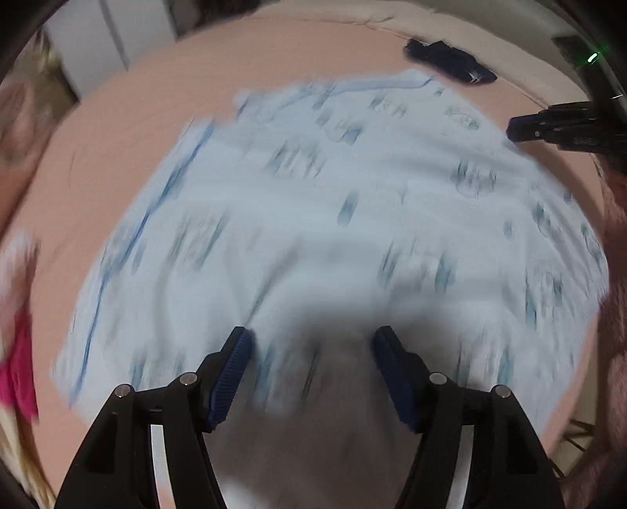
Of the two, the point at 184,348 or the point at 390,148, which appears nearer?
the point at 184,348

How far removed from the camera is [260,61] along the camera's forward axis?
0.981 feet

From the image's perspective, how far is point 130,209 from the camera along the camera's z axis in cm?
18.2

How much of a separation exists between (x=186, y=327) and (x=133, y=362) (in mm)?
55

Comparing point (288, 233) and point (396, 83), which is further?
point (396, 83)

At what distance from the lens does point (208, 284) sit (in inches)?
5.82

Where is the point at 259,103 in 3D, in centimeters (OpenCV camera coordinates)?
(-6.1, -18.6, 23.0)

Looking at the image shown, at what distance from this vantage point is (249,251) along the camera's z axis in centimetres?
15.5

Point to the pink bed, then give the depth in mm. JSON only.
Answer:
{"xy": [243, 63], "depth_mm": 304}

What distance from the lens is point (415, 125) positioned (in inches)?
7.93

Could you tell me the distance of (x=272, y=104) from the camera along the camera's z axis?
0.741ft

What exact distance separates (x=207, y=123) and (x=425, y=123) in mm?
239

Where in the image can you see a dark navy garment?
(450, 63)

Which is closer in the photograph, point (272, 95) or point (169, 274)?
point (169, 274)

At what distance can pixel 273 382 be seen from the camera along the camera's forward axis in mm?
124

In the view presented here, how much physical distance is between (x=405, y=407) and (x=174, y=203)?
21.1 centimetres

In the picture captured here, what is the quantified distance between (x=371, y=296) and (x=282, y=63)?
15.03 inches

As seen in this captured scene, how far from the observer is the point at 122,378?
121 mm

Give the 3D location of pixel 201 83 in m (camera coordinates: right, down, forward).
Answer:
(-0.184, -0.300, 0.284)

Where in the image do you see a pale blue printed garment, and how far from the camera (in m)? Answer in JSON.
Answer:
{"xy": [333, 204], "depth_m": 0.166}
